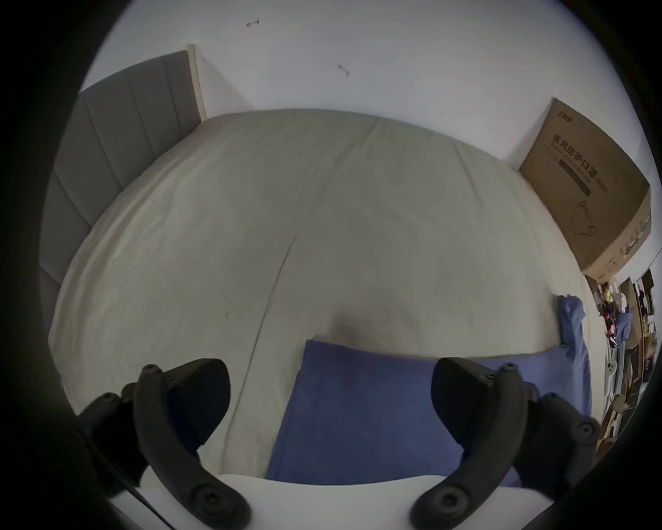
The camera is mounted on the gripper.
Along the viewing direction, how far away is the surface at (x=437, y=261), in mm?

231 millimeters or so.

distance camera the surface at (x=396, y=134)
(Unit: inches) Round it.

Estimated at 18 inches.

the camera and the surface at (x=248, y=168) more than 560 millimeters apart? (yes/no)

No

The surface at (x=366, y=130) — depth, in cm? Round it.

Looks like 45 centimeters.

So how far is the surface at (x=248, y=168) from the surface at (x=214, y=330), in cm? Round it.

Straight line: 29 centimeters.

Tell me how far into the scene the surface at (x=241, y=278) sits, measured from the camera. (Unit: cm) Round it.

I'd say 20 centimeters.

